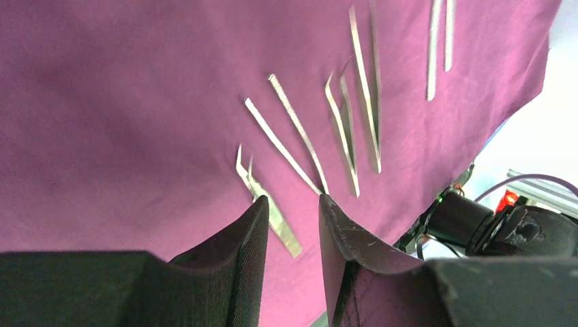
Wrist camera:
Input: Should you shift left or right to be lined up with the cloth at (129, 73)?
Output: left
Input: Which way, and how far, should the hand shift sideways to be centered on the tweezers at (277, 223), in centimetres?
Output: left by 1.1 cm
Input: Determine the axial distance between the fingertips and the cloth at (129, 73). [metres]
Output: 0.011 m
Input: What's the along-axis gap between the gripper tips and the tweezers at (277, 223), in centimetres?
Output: 1.6 cm
